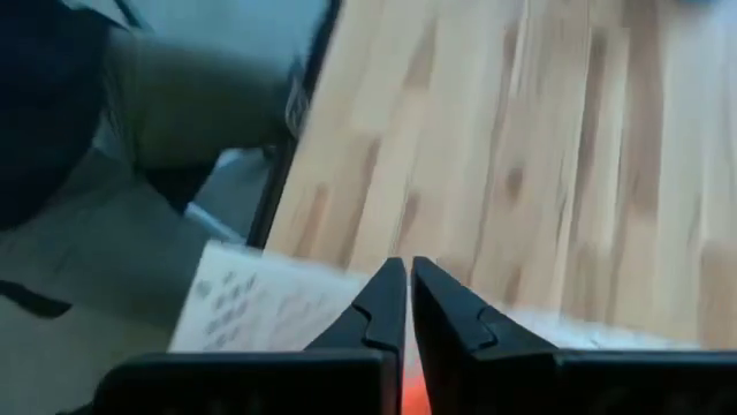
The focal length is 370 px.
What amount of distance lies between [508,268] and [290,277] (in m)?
0.24

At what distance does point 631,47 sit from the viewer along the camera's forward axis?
450mm

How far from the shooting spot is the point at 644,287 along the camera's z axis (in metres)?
0.38

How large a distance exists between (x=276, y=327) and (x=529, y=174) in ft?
1.03

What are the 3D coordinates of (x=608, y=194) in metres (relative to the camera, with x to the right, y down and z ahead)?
(0.253, -0.017, 0.403)

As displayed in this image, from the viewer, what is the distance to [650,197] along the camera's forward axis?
0.40m

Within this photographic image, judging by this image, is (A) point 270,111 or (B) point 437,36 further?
(B) point 437,36

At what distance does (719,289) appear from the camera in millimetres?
373

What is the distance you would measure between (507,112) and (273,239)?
0.990 ft

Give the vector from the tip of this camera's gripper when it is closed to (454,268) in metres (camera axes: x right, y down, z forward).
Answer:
(0.071, 0.042, 0.281)

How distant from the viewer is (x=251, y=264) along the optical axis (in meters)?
0.25

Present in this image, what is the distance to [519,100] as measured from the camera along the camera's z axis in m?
0.44

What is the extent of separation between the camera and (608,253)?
38.7cm

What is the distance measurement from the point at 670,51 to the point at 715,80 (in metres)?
0.06

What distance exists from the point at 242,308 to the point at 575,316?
31.7 cm

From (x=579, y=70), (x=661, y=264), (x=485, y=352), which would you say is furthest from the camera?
(x=579, y=70)

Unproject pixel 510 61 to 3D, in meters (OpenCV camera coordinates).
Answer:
(0.164, -0.179, 0.451)

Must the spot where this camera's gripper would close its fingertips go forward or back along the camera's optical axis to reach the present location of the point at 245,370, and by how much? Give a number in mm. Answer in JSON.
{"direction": "back", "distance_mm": 74}

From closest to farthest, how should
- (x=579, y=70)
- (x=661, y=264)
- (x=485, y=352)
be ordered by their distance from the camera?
(x=485, y=352), (x=661, y=264), (x=579, y=70)

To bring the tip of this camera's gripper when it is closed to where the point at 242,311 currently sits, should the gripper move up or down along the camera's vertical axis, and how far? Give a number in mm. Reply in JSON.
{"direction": "down", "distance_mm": 46}

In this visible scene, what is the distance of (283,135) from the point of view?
1.374 feet

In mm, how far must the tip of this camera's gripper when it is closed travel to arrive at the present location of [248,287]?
165

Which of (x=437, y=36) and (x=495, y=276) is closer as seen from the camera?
(x=495, y=276)

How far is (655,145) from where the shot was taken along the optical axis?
41.6cm

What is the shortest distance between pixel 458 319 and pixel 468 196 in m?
0.35

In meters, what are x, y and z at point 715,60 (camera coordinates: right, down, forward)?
(0.402, -0.176, 0.440)
